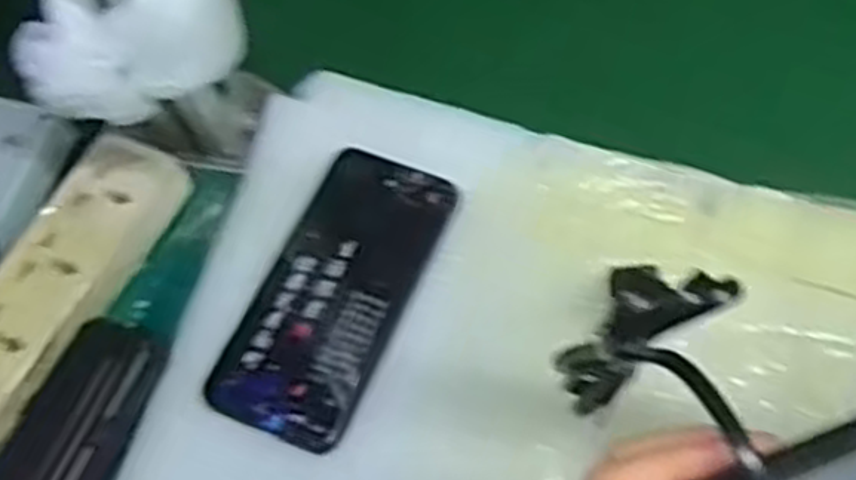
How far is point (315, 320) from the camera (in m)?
0.53
